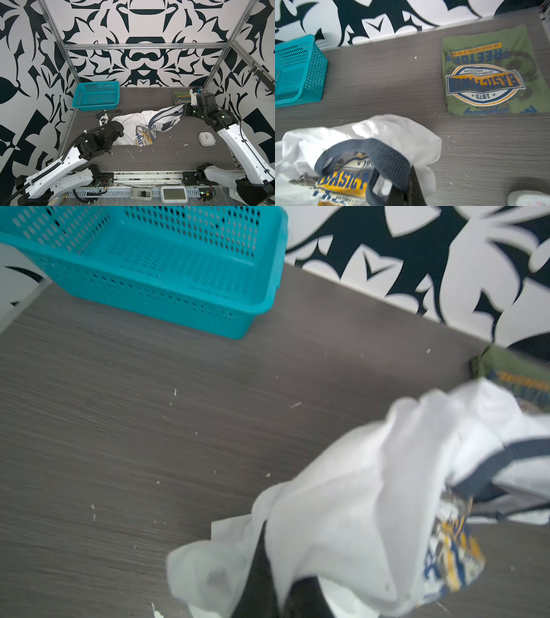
* **pixel (286, 388) z-depth:** 39.1 cm
* **measured depth of pixel (247, 582):** 6.6 cm
* **nearer of pixel (263, 291) and pixel (510, 238):** pixel (263, 291)
* **pixel (106, 363) distance to camera:** 33.4 cm
* **pixel (179, 368) z-depth:** 35.8 cm
